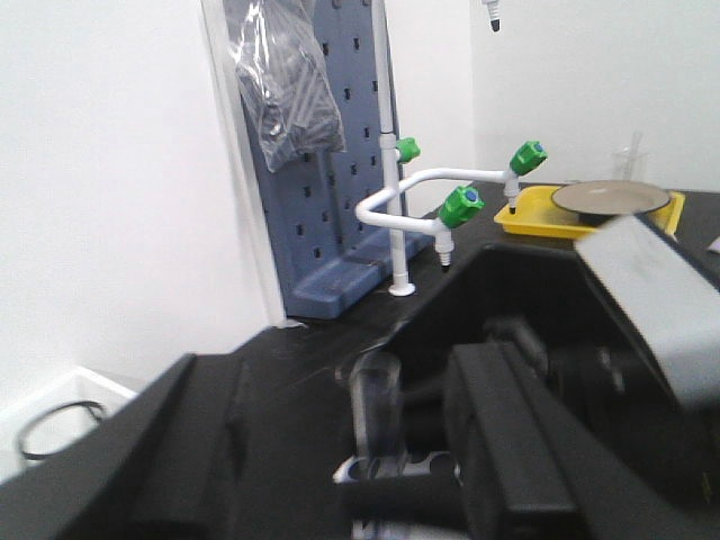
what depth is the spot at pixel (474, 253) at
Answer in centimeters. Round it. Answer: 110 centimeters
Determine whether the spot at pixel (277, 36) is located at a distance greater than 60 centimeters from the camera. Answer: yes
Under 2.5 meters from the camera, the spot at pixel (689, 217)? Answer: yes
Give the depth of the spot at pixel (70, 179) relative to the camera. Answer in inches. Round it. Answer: 25 inches
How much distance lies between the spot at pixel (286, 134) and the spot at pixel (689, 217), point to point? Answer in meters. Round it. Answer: 0.85 meters
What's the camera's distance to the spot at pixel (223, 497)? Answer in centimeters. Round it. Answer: 9 centimeters
